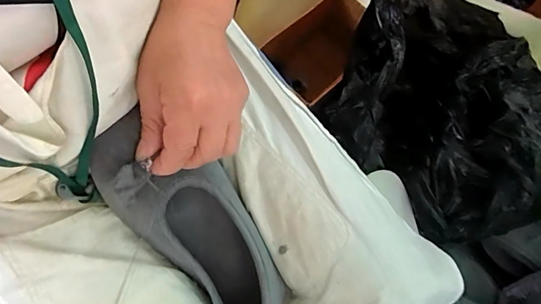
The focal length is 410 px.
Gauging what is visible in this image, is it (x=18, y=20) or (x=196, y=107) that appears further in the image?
(x=196, y=107)

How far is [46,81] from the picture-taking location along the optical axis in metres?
0.229

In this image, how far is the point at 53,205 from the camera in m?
0.339

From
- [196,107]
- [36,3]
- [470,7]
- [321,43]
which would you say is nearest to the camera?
[36,3]

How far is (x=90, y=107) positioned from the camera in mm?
262

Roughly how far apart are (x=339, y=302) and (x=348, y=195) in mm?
92

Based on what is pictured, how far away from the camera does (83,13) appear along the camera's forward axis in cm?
21.1

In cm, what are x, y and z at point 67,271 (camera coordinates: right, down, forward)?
(-16.8, 9.8, 32.8)

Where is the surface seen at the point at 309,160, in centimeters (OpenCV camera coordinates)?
(3.4, 0.7, 37.5)

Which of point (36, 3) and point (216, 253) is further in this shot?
point (216, 253)

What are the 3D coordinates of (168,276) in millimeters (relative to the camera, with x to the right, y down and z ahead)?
(-88, 106, 348)

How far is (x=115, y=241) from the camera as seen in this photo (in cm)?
34.7

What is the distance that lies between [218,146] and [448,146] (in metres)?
0.450

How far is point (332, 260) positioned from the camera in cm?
35.7

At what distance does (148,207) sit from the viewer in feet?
1.094

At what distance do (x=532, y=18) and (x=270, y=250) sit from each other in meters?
0.644

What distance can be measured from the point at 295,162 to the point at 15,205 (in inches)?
9.57

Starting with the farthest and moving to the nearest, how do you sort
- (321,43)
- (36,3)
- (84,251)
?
1. (321,43)
2. (84,251)
3. (36,3)

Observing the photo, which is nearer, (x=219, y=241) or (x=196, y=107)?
(x=196, y=107)

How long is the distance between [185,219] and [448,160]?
428 millimetres

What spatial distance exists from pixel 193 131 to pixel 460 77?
0.524 metres

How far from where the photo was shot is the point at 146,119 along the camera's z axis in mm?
307

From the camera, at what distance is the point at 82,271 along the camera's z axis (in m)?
0.330
